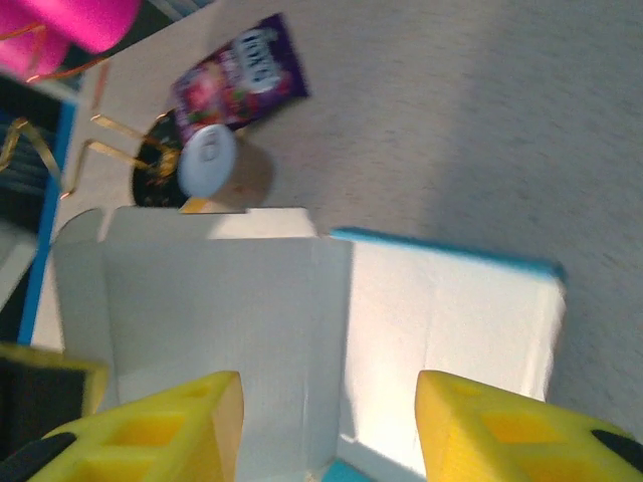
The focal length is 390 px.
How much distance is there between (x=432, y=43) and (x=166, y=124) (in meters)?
0.340

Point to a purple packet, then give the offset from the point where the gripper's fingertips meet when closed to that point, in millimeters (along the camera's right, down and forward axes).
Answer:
(239, 79), offset (-91, -212, 328)

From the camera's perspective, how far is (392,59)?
0.370 m

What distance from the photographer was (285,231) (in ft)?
0.812

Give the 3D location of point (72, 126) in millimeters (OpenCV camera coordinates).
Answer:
(-464, -221, 721)

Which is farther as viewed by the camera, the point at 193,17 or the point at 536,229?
the point at 193,17

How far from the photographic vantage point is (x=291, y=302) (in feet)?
0.852

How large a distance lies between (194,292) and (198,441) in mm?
183

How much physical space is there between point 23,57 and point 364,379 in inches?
18.18

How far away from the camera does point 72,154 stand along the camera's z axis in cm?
67.8

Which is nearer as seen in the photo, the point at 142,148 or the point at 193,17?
the point at 142,148

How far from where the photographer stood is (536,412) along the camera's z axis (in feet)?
0.227

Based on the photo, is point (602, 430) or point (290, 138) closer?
point (602, 430)

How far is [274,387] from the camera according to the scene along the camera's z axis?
0.274 meters

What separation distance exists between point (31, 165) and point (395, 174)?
2.291ft

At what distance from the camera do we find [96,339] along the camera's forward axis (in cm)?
22.9

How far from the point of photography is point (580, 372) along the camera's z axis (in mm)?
249

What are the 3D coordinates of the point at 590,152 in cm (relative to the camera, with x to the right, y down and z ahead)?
(18.5, -6.5, 27.0)
